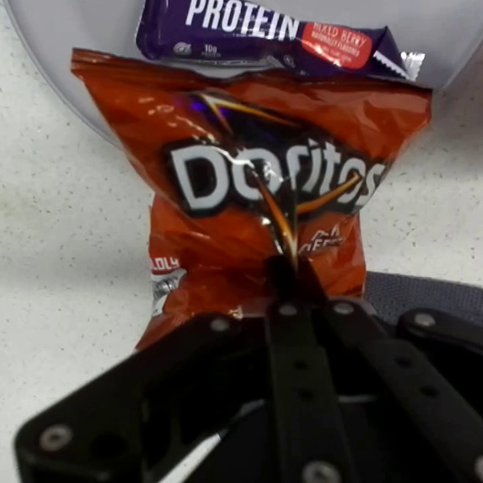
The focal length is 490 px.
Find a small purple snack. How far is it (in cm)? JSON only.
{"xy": [210, 32], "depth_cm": 24.8}
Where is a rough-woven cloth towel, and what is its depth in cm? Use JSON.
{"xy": [398, 294], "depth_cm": 33.6}
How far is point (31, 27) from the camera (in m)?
0.28
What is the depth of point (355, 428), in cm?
8.8
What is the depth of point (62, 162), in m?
0.33
